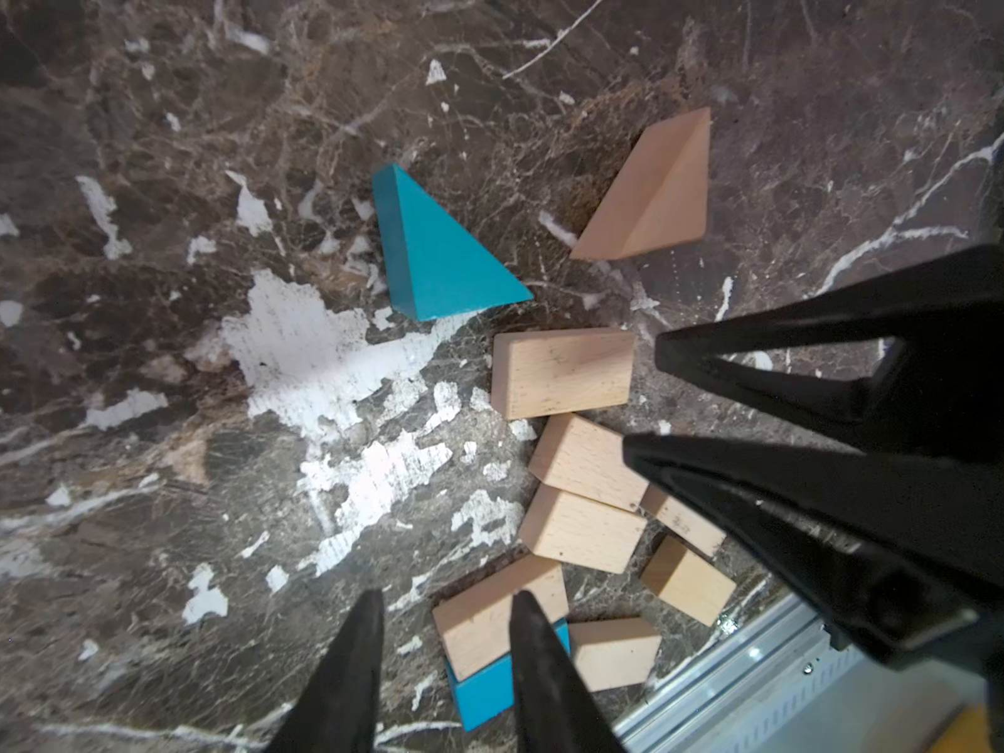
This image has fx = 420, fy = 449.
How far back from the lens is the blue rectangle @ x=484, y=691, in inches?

7.6 inches

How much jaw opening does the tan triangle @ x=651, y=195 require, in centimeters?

3.7 centimeters

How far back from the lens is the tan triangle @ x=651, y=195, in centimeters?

14.6 centimeters

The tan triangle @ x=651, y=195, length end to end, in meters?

0.052 meters

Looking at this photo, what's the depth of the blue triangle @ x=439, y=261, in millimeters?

120 millimeters

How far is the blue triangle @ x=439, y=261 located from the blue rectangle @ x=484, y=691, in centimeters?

18.2 centimeters

